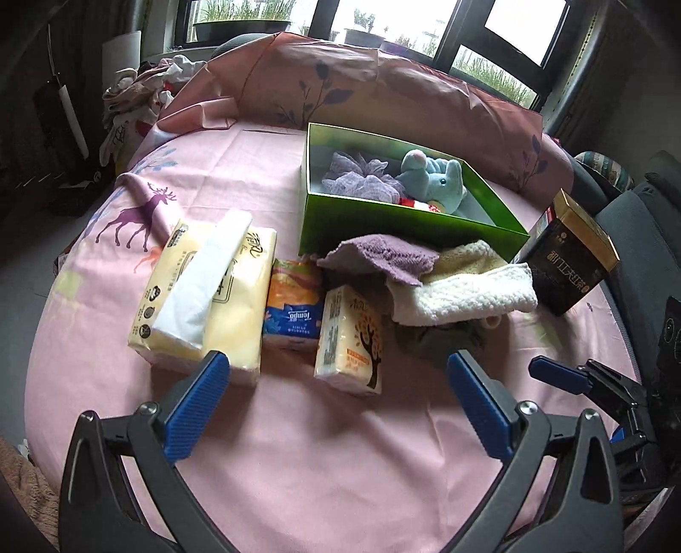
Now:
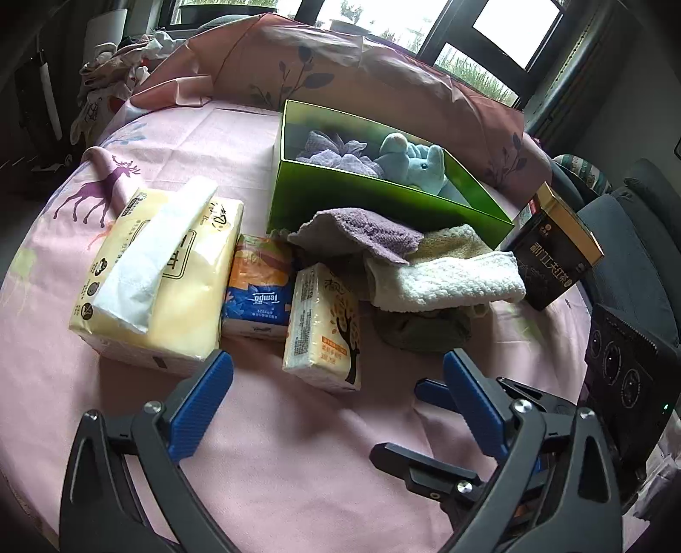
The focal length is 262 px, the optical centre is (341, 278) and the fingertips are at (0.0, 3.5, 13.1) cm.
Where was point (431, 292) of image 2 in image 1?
[443, 308]
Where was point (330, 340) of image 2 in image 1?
[354, 351]
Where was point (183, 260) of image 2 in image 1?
[228, 286]
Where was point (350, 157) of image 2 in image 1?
[373, 178]
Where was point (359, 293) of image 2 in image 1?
[381, 309]
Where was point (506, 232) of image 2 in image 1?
[522, 243]
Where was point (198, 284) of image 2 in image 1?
[242, 307]
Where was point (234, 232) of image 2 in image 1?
[270, 259]
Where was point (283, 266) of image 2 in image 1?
[314, 286]
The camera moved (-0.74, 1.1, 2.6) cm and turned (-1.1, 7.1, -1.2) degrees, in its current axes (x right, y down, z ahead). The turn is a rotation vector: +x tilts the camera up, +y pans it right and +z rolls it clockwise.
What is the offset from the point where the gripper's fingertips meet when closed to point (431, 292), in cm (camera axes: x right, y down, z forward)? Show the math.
In image 1: (443, 308)
Lens distortion: too large to triangulate
Depth ≈ 16.5 cm
Right of the camera ≈ 5.9 cm
Down from the camera ≈ 0.9 cm
Offset = (right, down, depth) − fingertips = (5.9, 0.9, 16.5) − (0.0, 3.5, 13.1) = (5.9, -2.6, 3.4) cm
Between the fingers? no
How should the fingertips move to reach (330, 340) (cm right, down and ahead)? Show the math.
In image 1: (354, 351)
Lens distortion: too large to triangulate
Depth ≈ 14.2 cm
Right of the camera = (x − centre x) × depth / focal length = (330 − 341) × 14.2 / 262 = -0.6 cm
Down from the camera = (y − centre y) × depth / focal length = (340 − 278) × 14.2 / 262 = 3.4 cm
Offset = (right, down, depth) − fingertips = (-0.6, 3.4, 14.2) − (0.0, 3.5, 13.1) = (-0.6, -0.1, 1.1) cm
Between the fingers? maybe
